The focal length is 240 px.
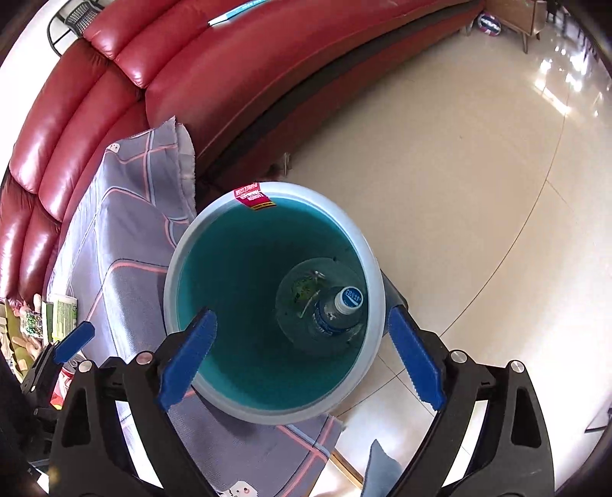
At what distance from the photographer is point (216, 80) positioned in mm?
374

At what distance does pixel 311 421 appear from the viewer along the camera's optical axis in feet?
0.831

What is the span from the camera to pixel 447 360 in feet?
0.222

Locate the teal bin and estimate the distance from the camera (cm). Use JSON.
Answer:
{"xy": [180, 267], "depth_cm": 24.7}

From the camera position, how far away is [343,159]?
68.9cm

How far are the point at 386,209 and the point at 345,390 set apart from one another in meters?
0.542

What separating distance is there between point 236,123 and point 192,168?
128 mm

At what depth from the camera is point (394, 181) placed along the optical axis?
62.0 centimetres

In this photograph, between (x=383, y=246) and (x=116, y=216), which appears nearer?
(x=116, y=216)

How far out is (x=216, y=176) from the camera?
53.3cm

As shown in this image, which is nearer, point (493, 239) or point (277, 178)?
point (493, 239)

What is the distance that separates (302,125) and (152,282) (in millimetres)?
528

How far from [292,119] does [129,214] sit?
1.439 ft

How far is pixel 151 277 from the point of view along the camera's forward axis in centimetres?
25.1

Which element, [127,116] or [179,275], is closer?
[179,275]

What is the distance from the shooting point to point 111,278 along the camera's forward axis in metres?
0.208

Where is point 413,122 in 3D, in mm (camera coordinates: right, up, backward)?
(363, 407, -634)

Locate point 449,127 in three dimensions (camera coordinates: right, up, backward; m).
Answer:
(0.481, 0.389, -0.588)
